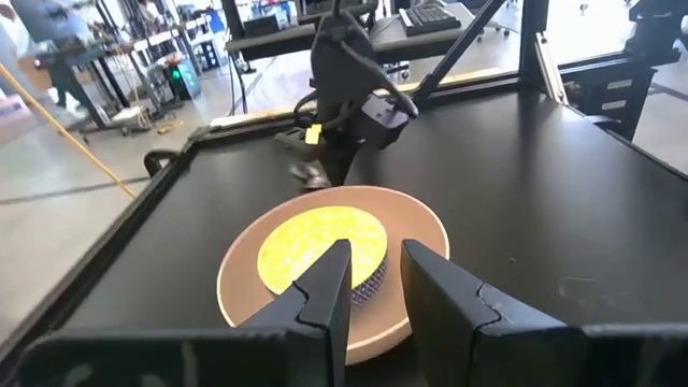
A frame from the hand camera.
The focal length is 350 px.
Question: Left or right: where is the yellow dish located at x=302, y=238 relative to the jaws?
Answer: Left

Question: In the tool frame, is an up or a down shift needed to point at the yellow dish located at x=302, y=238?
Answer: Down

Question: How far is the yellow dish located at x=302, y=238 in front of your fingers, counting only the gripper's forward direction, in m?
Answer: About 0.200 m

